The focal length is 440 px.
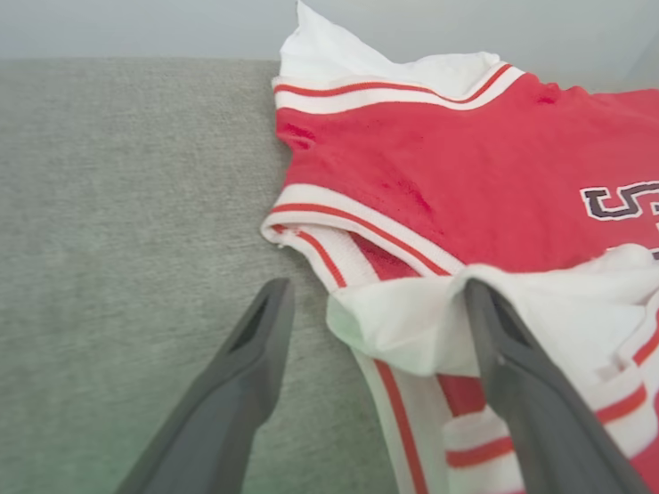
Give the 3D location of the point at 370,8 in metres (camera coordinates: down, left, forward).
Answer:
(-0.216, -0.037, 0.375)

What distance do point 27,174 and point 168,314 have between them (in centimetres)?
9.9

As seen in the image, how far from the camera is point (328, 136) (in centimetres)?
22.4

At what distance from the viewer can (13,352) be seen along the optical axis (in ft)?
0.487

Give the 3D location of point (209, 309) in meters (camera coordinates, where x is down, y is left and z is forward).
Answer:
(0.022, 0.042, 0.164)

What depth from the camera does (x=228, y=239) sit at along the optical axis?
0.185 m

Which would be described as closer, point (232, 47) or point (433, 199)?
point (433, 199)

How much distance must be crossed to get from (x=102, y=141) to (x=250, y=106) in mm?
76

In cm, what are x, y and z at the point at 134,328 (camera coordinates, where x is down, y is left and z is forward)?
(2.7, 6.5, 15.7)

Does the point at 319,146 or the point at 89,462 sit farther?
the point at 319,146

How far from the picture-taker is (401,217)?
191 millimetres

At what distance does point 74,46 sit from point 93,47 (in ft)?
0.042

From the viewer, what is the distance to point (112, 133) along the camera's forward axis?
0.222m

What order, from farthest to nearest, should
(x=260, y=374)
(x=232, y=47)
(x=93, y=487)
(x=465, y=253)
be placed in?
(x=232, y=47) → (x=465, y=253) → (x=93, y=487) → (x=260, y=374)

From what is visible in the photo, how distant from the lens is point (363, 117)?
0.230 meters

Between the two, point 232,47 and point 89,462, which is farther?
point 232,47

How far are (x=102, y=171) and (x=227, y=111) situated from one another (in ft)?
0.235

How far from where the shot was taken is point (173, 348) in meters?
0.154

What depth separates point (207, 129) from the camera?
0.763ft

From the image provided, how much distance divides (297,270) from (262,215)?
0.107 ft

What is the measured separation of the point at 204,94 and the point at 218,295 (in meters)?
0.136

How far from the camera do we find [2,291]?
0.528 ft

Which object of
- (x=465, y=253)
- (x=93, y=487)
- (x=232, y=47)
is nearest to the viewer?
(x=93, y=487)
